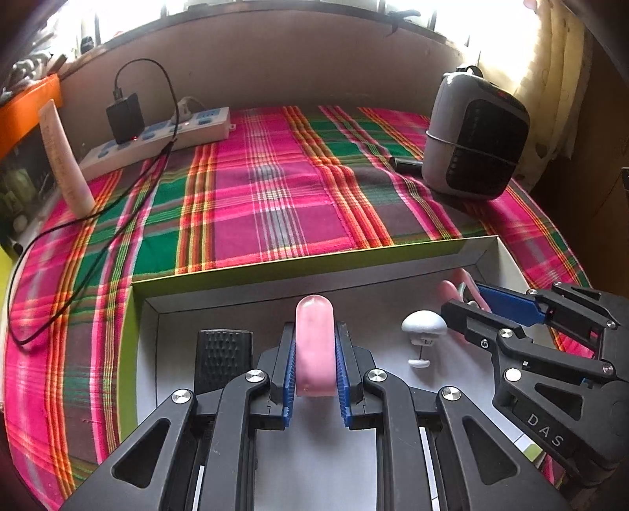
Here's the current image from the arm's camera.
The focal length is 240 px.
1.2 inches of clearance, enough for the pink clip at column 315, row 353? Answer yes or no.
yes
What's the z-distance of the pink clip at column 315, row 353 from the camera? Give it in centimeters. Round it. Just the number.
10
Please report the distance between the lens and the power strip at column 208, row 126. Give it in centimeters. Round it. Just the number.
24
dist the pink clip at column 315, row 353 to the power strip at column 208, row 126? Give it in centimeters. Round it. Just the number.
28
